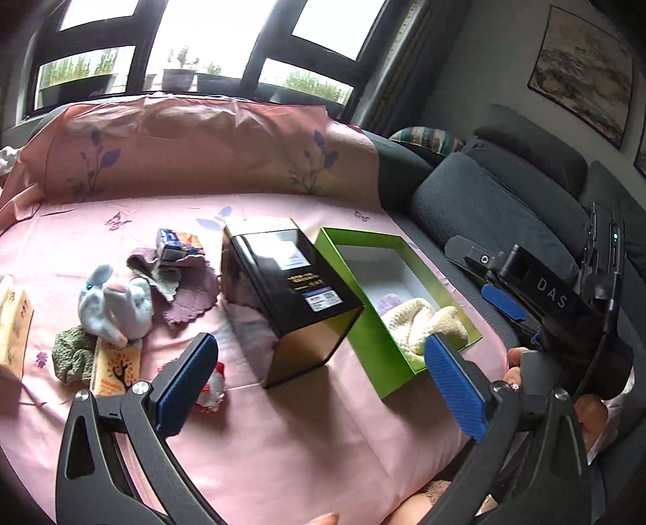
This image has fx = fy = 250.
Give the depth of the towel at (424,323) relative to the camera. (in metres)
The towel at (424,323) sits about 0.331 metres away.
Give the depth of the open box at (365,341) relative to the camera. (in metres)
The open box at (365,341) sits about 0.303 metres away.
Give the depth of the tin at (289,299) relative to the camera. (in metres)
The tin at (289,299) sits about 0.197 metres away.
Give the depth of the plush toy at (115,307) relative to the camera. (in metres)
The plush toy at (115,307) sits about 0.169 metres away.
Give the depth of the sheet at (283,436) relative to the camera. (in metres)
The sheet at (283,436) sits about 0.206 metres away.
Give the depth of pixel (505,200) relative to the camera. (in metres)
Pixel (505,200) sits about 0.667 metres away.
